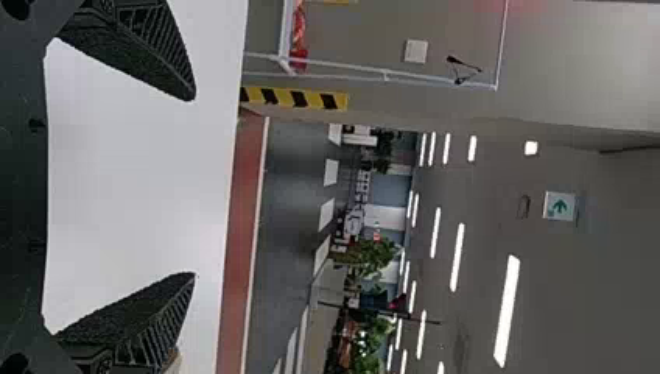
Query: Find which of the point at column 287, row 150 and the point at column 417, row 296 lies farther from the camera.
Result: the point at column 417, row 296
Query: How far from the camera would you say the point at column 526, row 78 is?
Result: about 1.85 meters
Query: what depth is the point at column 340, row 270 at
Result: about 9.16 meters
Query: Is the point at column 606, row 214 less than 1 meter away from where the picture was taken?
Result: no
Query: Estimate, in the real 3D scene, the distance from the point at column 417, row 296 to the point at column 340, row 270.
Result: about 2.40 meters
